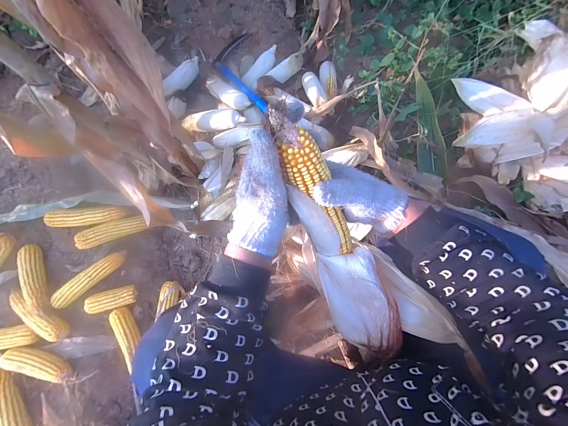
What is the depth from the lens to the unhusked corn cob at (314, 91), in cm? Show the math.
Edges: (305, 73), (322, 104)
Physical size across the view: about 12.6 cm
Size in the image = sqrt((322 - 305)^2 + (104 - 73)^2) = 35 px
Focal length: about 250 px
Distance = focal length * physical size / size in the image = 250 * 12.6 / 35 = 90.0 cm
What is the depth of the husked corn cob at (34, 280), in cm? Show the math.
Edges: (28, 244), (36, 308)
Physical size across the view: about 19.0 cm
Size in the image = sqrt((36 - 28)^2 + (308 - 244)^2) = 64 px
Distance = focal length * physical size / size in the image = 250 * 19.0 / 64 = 74.2 cm
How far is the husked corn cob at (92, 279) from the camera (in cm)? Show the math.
Edges: (51, 306), (124, 251)
Physical size across the view: about 26.4 cm
Size in the image = sqrt((124 - 51)^2 + (306 - 251)^2) = 91 px
Distance = focal length * physical size / size in the image = 250 * 26.4 / 91 = 72.5 cm
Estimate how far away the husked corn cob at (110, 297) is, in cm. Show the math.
Edges: (83, 307), (137, 292)
Physical size across the view: about 16.3 cm
Size in the image = sqrt((137 - 83)^2 + (307 - 292)^2) = 56 px
Distance = focal length * physical size / size in the image = 250 * 16.3 / 56 = 72.8 cm
